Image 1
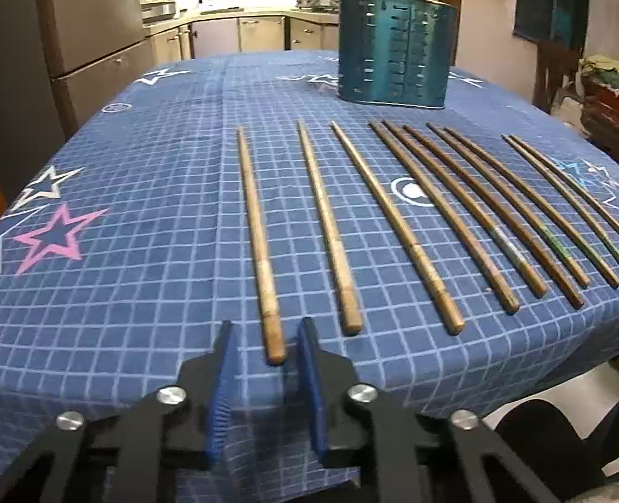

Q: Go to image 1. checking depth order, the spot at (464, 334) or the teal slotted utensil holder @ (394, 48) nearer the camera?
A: The spot at (464, 334) is closest.
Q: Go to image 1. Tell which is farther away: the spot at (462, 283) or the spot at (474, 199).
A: The spot at (474, 199) is more distant.
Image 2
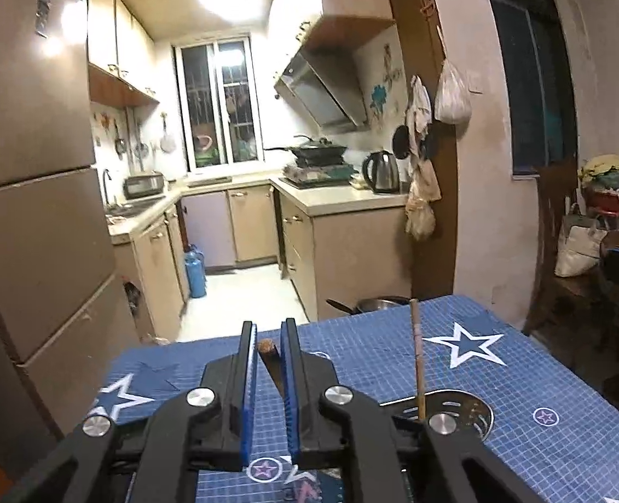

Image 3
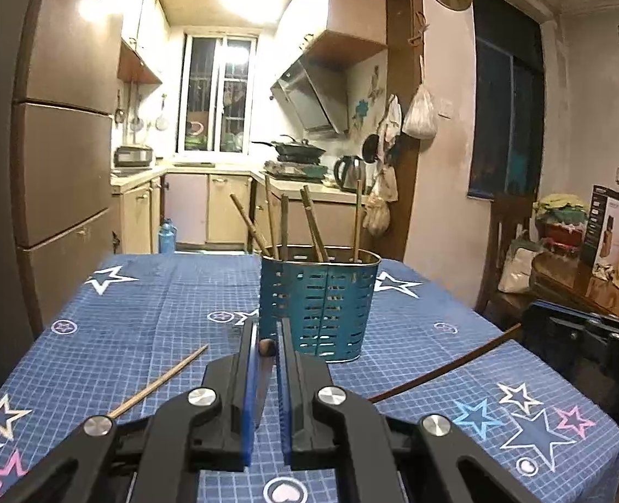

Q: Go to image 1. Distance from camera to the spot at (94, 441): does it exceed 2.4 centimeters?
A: yes
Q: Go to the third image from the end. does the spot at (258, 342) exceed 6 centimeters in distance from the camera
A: yes
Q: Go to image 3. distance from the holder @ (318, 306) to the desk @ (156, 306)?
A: About 29.5 centimeters.
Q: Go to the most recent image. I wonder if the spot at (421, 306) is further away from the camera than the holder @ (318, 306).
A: yes
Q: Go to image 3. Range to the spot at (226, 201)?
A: It's about 299.5 centimeters away.
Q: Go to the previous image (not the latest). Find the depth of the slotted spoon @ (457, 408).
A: I'd say 26.1 centimeters.
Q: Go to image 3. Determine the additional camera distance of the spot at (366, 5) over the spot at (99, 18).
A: Around 77.3 centimeters, I think.
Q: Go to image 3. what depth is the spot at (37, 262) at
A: The spot at (37, 262) sits about 61.9 centimeters away.
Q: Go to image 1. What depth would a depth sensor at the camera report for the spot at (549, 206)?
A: Maybe 21.4 centimeters.
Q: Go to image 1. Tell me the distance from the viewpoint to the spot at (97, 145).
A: The spot at (97, 145) sits about 28.1 centimeters away.
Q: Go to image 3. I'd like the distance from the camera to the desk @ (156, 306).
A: The desk @ (156, 306) sits about 52.5 centimeters away.
